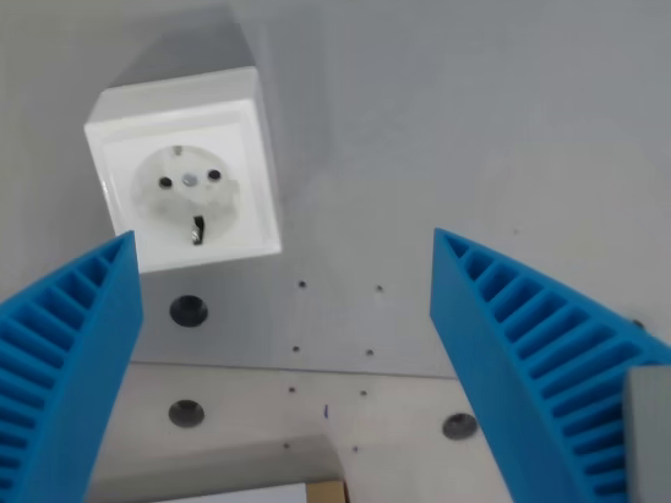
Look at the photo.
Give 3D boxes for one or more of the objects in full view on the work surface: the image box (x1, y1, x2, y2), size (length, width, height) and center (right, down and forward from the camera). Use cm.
- white power socket: [86, 67, 282, 273], [6.1, 6.1, 5.0], [-5.5, -3.4, 28.6] cm

